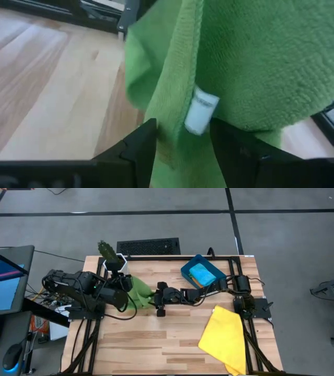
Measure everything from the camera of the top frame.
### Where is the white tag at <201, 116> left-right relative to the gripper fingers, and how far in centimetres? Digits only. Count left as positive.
-0.6

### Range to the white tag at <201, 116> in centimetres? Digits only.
8.7

